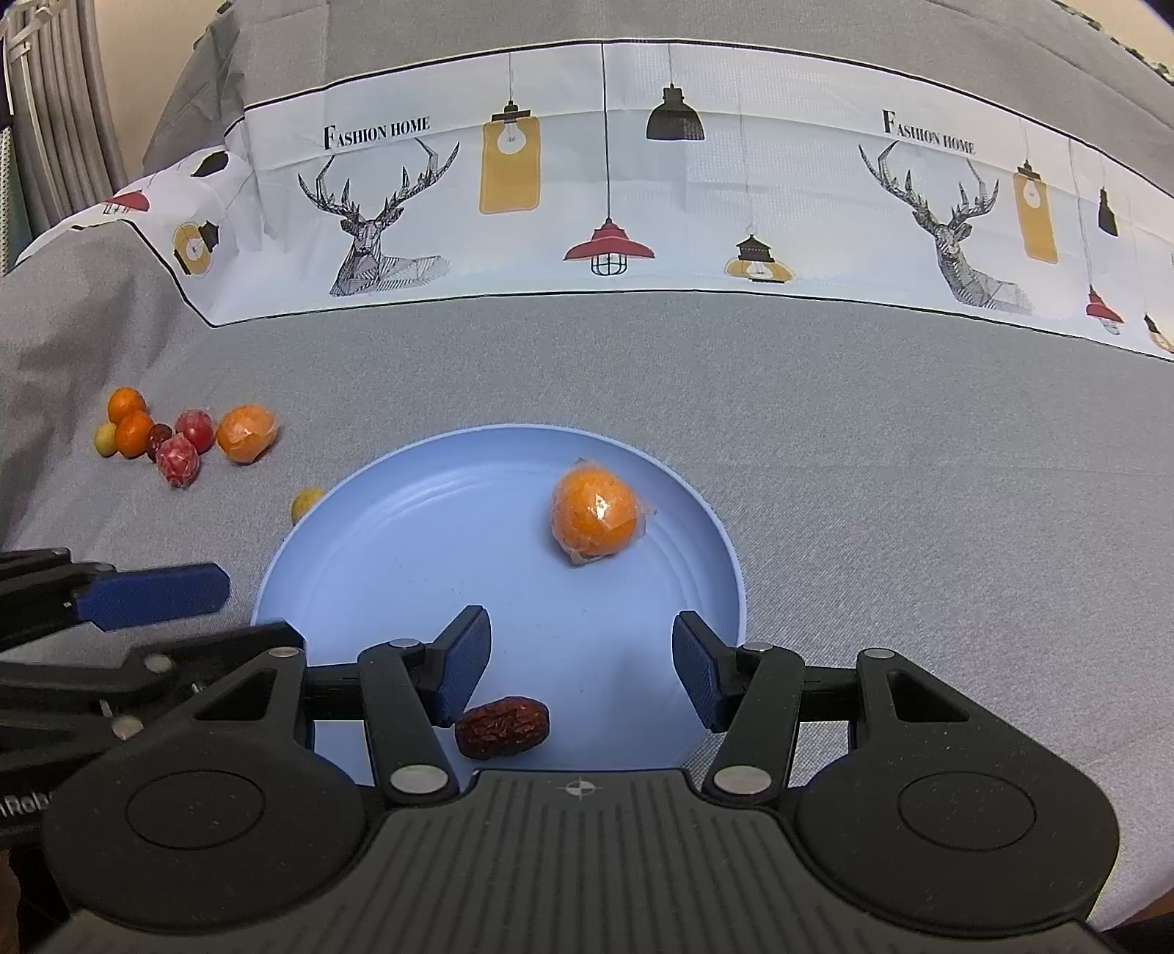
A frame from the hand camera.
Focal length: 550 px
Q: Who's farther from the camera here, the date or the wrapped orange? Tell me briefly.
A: The farther one is the wrapped orange.
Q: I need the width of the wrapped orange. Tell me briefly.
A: It measures about 1.5 inches.
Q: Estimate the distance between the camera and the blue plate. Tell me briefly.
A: Maybe 9.7 inches.
